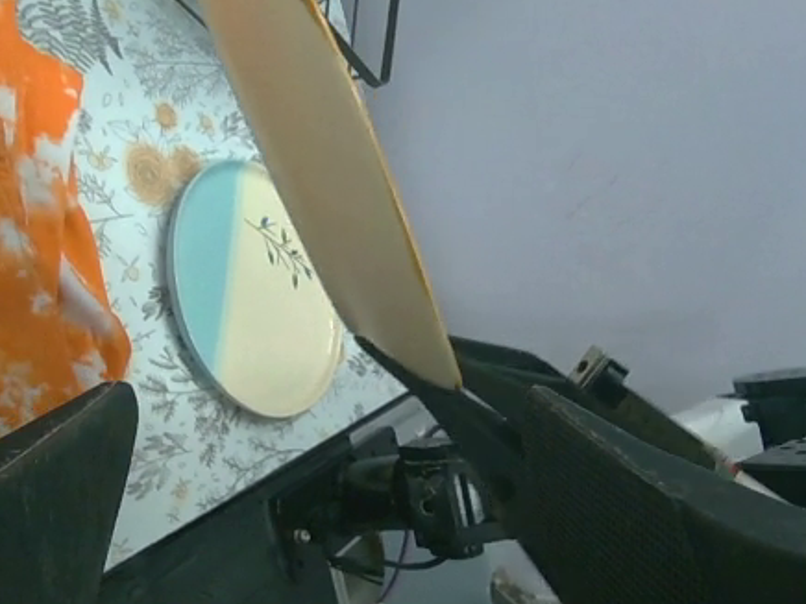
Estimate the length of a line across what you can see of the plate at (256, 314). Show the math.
Actual span ~ 20.3 cm
Opposite edges: (190, 183), (301, 411)
Apparent span = sqrt((301 - 190)**2 + (411 - 183)**2) = 254 px
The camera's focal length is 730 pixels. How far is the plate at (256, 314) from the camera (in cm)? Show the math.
Depth = focal length * actual span / apparent span = 730 * 20.3 / 254 = 58.3 cm
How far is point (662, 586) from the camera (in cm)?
8.3
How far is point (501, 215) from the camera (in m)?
0.803
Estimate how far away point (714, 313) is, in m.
0.708
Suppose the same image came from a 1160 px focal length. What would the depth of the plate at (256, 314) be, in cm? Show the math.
Depth = focal length * actual span / apparent span = 1160 * 20.3 / 254 = 92.7 cm
